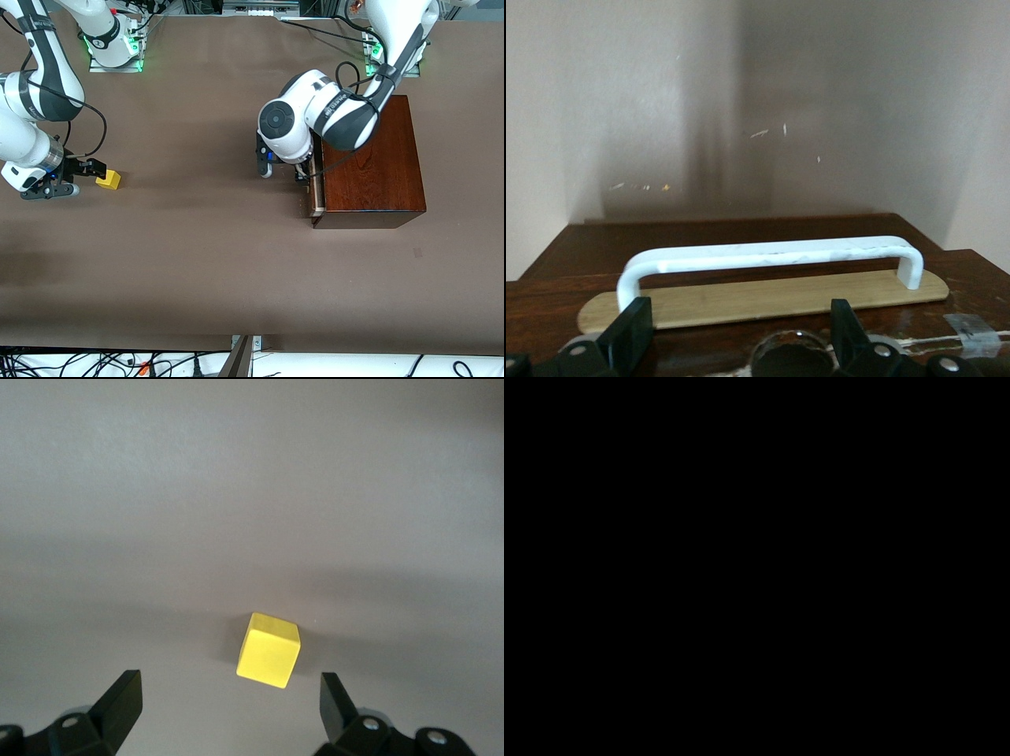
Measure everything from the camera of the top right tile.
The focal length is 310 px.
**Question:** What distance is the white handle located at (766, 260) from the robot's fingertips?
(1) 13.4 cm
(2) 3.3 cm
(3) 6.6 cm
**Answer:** (2) 3.3 cm

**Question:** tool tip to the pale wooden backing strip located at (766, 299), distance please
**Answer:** 1.8 cm

